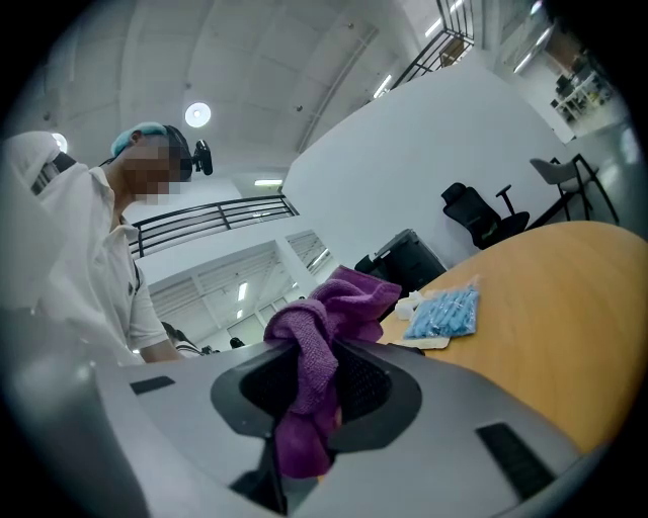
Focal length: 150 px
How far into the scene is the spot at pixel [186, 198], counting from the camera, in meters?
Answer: I'd say 2.498 m.
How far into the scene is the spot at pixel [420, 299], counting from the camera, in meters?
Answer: I'd say 0.616 m.
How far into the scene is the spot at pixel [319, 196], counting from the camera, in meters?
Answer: I'd say 2.801 m.
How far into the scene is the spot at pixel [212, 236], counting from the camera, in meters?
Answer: I'd say 2.152 m.
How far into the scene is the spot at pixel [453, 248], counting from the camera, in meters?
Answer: I'd say 1.625 m.
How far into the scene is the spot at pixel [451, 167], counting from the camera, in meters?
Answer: I'd say 1.338 m.
